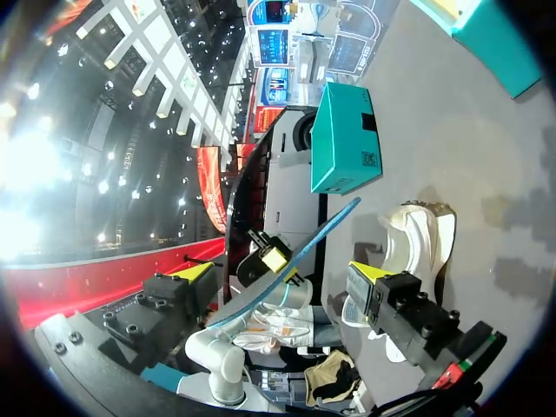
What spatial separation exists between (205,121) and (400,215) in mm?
8046

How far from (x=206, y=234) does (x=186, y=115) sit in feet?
15.975

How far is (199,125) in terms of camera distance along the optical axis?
655.0 centimetres

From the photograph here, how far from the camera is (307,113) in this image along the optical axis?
296.5 cm

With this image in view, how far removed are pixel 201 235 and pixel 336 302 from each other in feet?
24.264

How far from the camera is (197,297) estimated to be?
80mm

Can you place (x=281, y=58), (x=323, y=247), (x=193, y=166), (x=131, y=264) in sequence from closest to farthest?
1. (x=323, y=247)
2. (x=131, y=264)
3. (x=281, y=58)
4. (x=193, y=166)

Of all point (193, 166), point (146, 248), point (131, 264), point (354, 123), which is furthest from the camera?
point (193, 166)

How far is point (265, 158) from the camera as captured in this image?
2.900 metres

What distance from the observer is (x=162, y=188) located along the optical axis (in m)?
5.452

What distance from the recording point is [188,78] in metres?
5.336

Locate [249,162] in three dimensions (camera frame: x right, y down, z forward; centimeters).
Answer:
(-50.6, -58.7, 284.0)

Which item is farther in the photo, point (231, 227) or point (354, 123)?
point (231, 227)

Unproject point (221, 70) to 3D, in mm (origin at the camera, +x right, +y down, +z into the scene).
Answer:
(-2707, -5844, 6523)

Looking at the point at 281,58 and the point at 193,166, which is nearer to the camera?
the point at 281,58

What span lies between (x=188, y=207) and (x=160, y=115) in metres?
3.706

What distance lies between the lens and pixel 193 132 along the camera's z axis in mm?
6526

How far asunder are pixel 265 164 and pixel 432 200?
9.071 ft

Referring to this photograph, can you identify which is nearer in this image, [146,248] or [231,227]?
[231,227]

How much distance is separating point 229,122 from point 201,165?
224.2 cm

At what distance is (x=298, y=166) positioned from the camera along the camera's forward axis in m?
2.828

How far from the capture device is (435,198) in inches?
9.28

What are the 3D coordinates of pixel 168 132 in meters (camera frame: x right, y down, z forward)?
(-4.082, -2.427, 5.393)
